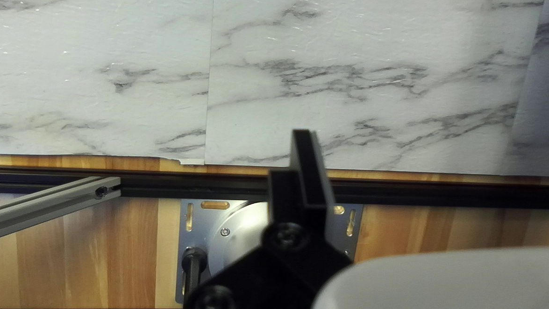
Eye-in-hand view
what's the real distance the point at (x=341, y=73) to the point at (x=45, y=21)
around 0.268 metres
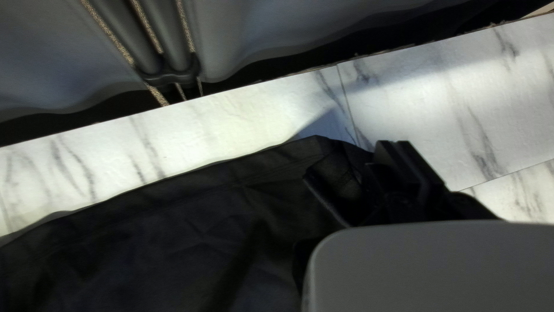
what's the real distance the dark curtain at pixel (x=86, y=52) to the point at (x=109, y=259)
around 0.161 metres
